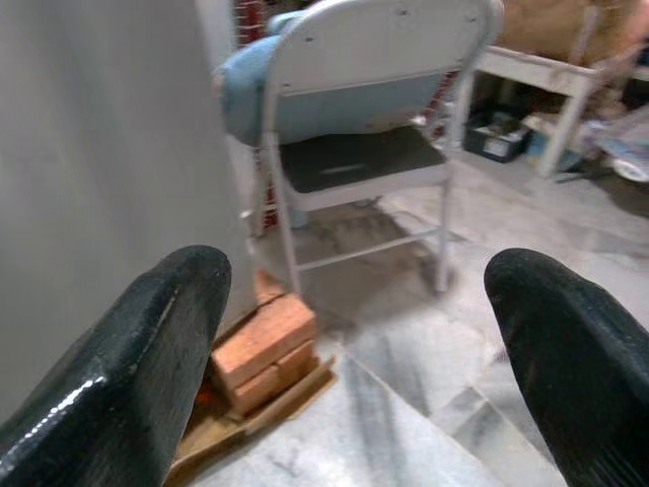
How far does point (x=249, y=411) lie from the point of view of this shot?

Its depth is about 829 mm.

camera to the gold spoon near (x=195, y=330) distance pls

I can't tell, because I don't see any gold spoon.

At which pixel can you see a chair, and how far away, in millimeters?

(x=365, y=122), 903 mm

